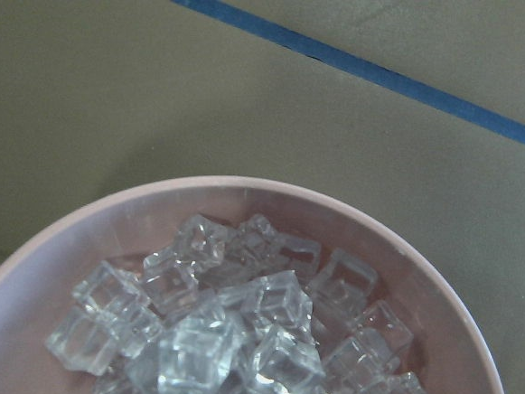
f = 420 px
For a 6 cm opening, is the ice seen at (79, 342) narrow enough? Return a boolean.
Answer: true
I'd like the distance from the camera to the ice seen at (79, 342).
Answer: It's about 0.188 m away.
